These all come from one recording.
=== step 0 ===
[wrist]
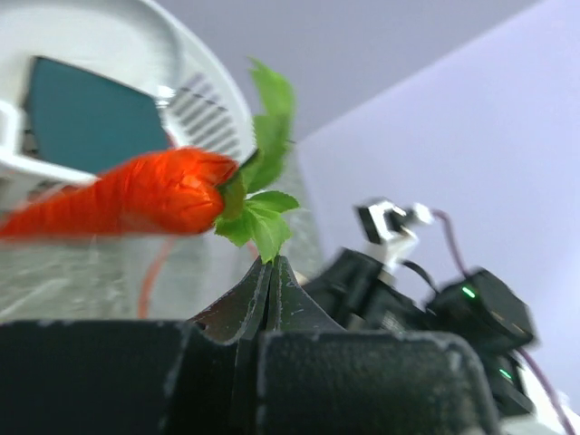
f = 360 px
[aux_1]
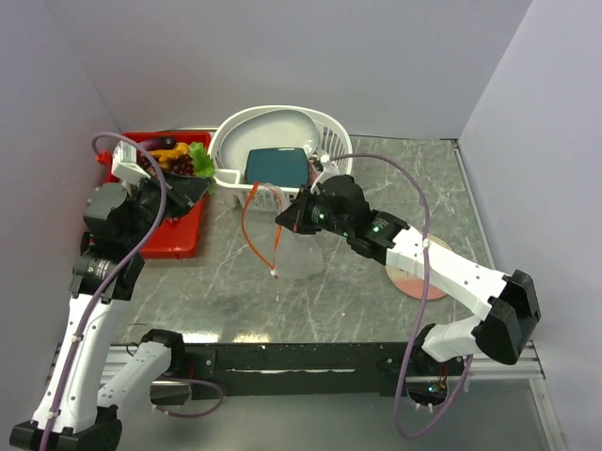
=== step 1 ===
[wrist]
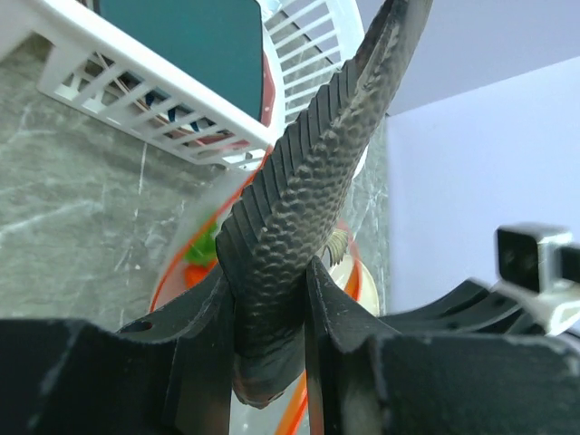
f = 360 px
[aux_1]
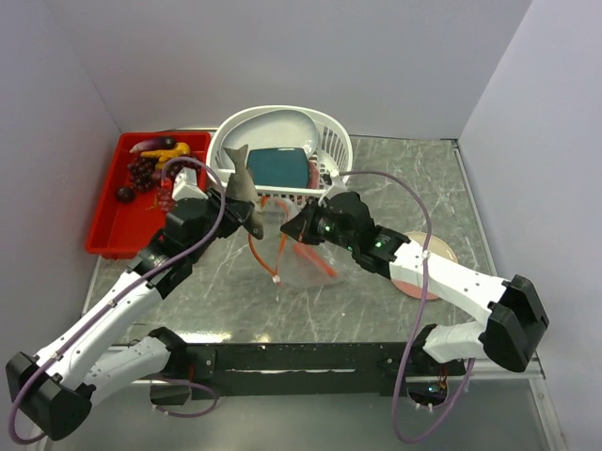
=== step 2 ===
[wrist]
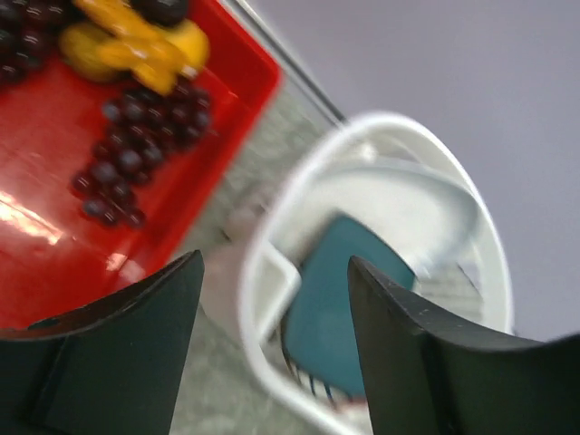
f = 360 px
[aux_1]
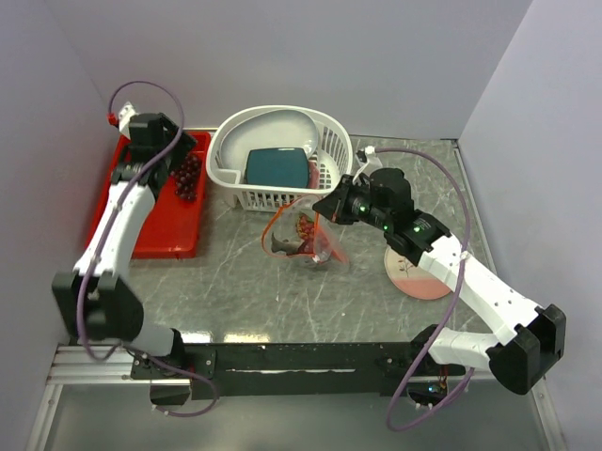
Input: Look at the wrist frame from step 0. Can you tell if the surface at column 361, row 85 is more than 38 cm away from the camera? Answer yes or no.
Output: Yes.
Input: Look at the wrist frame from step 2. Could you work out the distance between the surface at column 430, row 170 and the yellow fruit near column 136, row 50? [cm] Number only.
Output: 30.0
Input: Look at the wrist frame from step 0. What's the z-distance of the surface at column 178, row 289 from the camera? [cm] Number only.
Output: 56.6
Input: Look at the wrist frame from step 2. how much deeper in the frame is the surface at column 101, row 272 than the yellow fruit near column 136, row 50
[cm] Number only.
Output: 5.8
